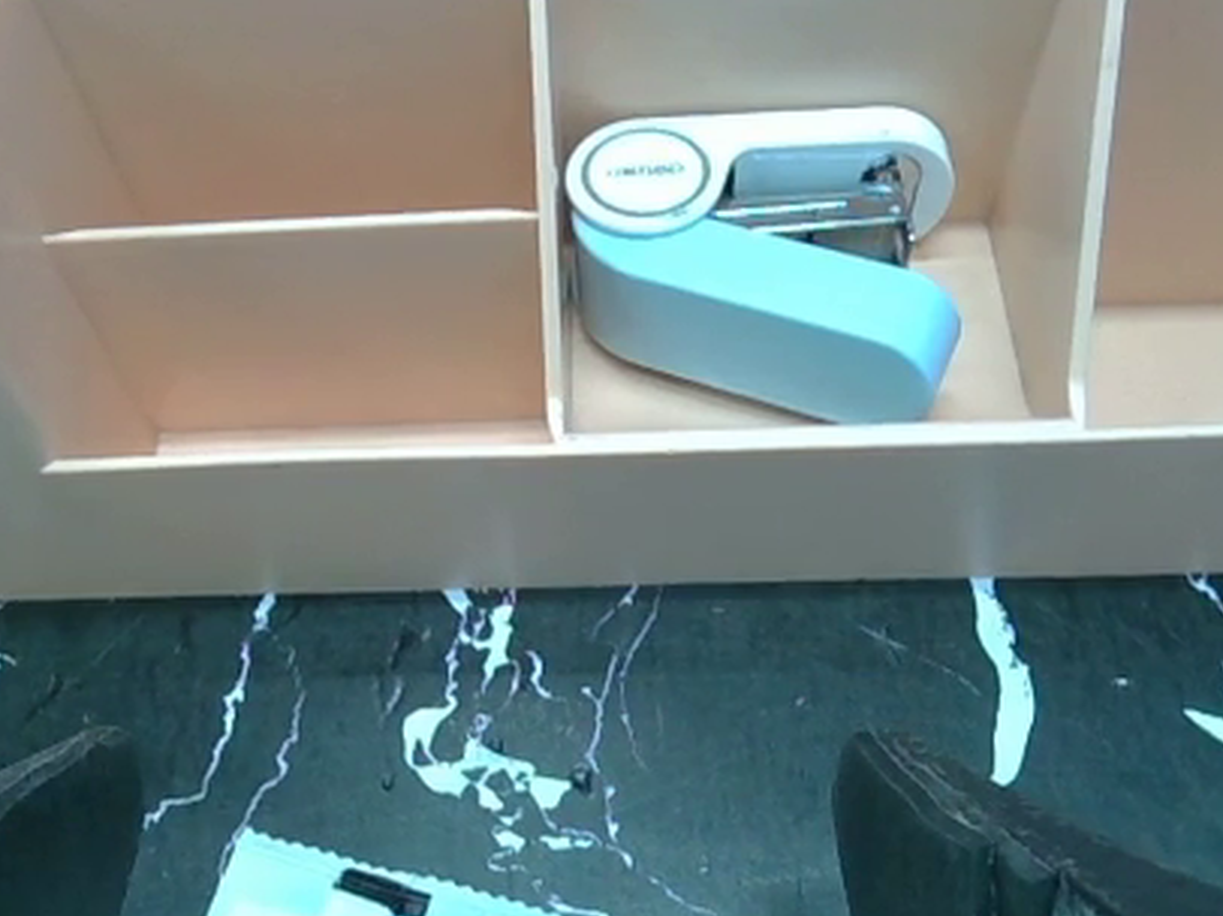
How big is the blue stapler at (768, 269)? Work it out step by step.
Physical size ~ 5.6 cm
Endpoints: (580, 278), (905, 263)
Apparent size = sqrt((905 - 580)**2 + (278 - 263)**2) = 325 px
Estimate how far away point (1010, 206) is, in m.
0.205
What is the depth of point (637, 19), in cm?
18.2
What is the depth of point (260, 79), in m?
0.190
